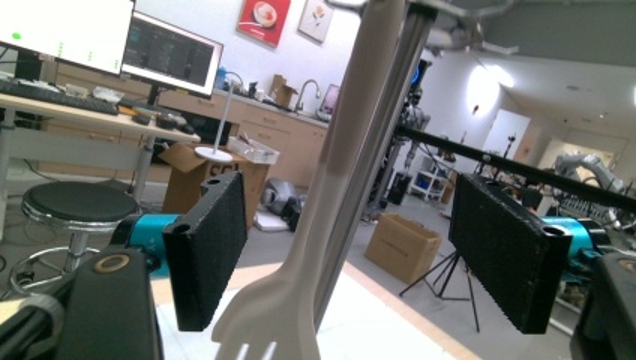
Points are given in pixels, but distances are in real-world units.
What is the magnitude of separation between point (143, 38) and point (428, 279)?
2.393 m

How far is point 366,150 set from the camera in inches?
9.16

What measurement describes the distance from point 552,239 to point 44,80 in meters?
1.926

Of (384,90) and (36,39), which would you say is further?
(36,39)

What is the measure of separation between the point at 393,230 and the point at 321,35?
2.324 meters

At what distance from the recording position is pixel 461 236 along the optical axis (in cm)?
9.7

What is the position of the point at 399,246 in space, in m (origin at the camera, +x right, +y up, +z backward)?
(0.589, -0.482, -2.307)

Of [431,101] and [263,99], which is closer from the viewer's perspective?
[263,99]

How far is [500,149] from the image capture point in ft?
16.419

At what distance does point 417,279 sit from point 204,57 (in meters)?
1.920

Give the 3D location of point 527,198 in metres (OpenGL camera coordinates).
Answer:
(2.330, -0.220, -3.570)

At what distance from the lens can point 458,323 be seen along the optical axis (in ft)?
6.603

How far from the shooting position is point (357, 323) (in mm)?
556

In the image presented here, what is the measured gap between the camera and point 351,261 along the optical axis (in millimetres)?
2347

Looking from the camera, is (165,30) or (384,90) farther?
(165,30)

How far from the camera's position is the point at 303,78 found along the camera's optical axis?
353.8 centimetres

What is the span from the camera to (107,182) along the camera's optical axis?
213.1 centimetres
